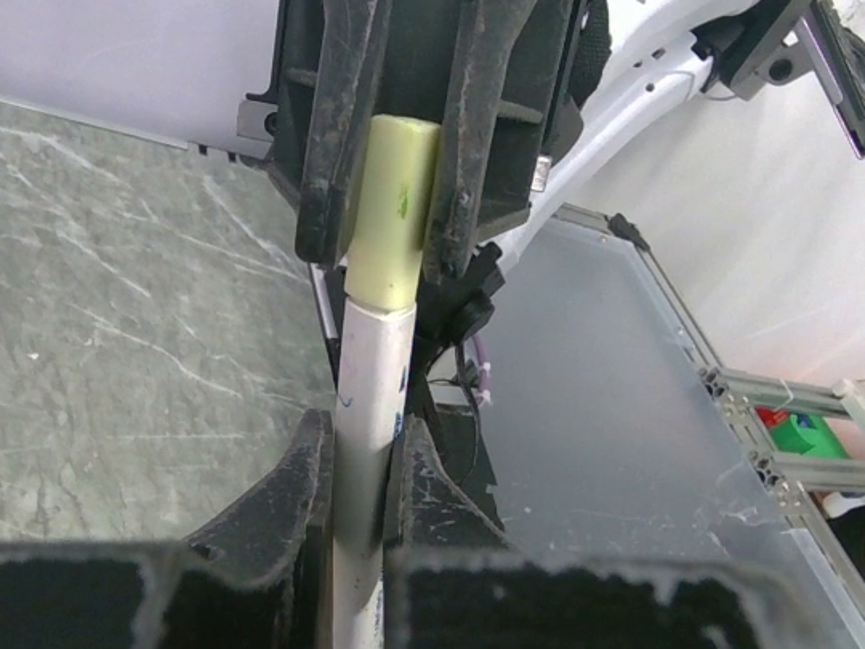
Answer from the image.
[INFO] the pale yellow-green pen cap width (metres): 0.011
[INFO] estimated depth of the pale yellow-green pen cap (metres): 0.101
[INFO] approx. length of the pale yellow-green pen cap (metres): 0.028
